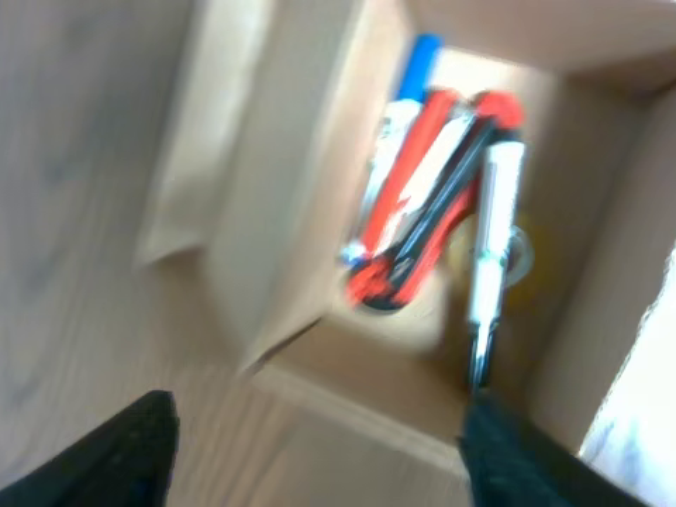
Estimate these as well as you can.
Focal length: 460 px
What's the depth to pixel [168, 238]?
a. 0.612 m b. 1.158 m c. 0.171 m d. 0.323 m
d. 0.323 m

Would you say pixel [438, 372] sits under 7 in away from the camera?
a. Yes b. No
b. No

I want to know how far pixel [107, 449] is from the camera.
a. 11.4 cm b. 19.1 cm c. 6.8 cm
c. 6.8 cm

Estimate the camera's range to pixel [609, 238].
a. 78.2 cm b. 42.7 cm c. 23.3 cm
c. 23.3 cm

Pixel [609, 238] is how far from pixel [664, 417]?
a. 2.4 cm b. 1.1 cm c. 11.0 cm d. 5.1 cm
c. 11.0 cm

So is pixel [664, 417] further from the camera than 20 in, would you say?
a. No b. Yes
a. No

